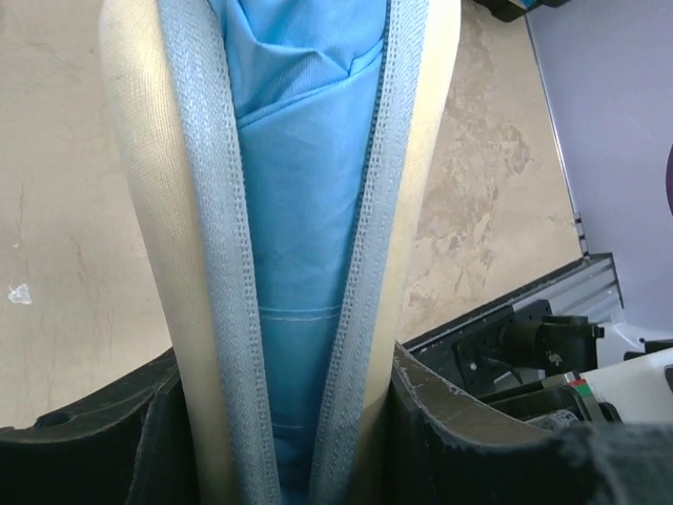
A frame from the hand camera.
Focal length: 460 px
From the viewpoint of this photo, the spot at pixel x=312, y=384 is nine centimetres away.
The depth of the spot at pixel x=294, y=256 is nine centimetres.
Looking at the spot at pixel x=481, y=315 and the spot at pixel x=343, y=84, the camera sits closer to the spot at pixel x=343, y=84.
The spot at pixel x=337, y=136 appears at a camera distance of eight centimetres.
